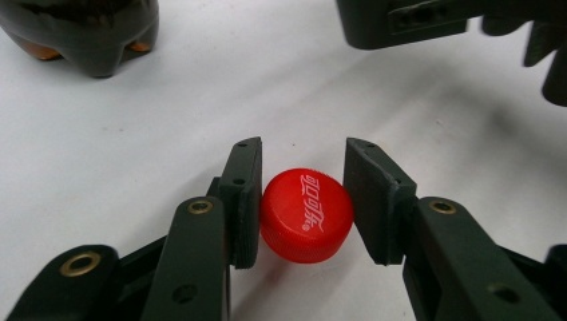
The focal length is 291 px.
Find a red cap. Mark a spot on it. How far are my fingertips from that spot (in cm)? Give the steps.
Where the fingertips would meet: at (309, 165), depth: about 11.2 cm
Red cap: at (305, 216), depth: about 8.6 cm
Forward = object depth - fingertip depth = 8.6 - 11.2 = -2.6 cm
Right of the fingertips: about -0.3 cm
Down from the fingertips: about 1.4 cm
Straight-line distance = sqrt(forward^2 + right^2 + down^2) = sqrt((-2.6)^2 + (-0.3)^2 + 1.4^2) = 3.0 cm
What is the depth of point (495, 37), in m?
0.250
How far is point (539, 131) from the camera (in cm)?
19.8
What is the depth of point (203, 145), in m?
0.130
